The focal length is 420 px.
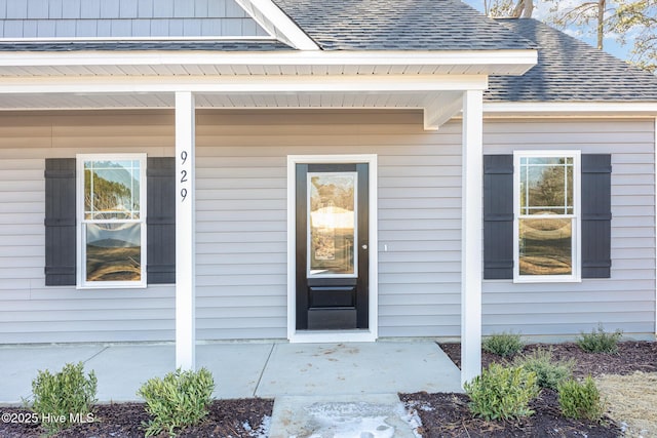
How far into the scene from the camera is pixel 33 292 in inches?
185

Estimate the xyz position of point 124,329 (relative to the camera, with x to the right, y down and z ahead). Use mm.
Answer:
(-2301, 1252, 4742)

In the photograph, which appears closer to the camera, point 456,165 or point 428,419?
point 428,419

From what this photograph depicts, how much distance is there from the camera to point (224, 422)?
292cm

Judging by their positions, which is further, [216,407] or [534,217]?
[534,217]

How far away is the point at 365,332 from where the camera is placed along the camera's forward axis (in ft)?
15.7

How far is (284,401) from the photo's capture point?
3.29 meters

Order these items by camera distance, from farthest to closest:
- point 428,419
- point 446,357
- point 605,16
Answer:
point 605,16 → point 446,357 → point 428,419

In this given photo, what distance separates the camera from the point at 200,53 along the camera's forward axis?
3.20 m

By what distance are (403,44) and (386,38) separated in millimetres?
196

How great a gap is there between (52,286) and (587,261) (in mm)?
6080

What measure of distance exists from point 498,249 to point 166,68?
3.88 metres

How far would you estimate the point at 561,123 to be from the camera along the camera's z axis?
486 centimetres

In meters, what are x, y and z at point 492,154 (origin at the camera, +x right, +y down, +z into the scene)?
(1.89, -0.75, 4.85)

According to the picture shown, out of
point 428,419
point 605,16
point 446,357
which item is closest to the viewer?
point 428,419

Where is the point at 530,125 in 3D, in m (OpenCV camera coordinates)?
(2.33, -1.08, 4.85)

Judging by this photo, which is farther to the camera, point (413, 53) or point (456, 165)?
point (456, 165)

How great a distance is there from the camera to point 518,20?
681cm

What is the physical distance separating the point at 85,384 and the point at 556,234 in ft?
16.1

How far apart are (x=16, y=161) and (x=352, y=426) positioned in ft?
15.0

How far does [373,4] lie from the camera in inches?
178

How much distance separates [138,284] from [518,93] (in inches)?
189

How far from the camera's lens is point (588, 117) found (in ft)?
15.9
